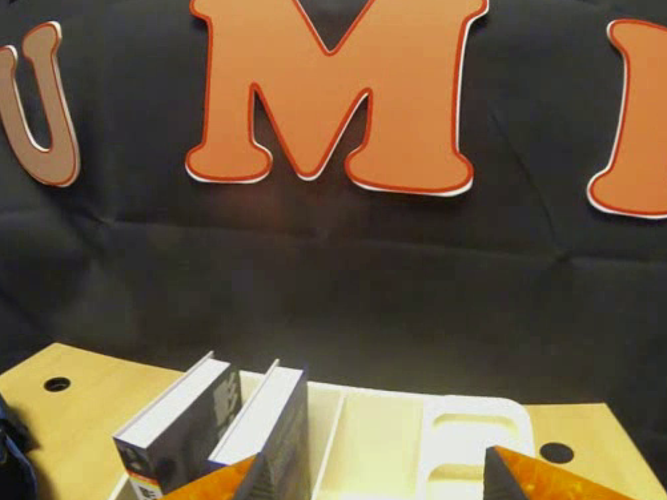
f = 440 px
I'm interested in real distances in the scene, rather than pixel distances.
[INFO] dist the spot at pixel (61,482) to the spot at pixel (442,314): 60.3 centimetres.
[INFO] d(the spot at pixel (662,28), the spot at pixel (32,217)): 105.8 centimetres.
[INFO] estimated depth of the spot at pixel (61,482): 41.0 centimetres.
[INFO] the spot at pixel (32,217) camera distance: 66.4 centimetres.
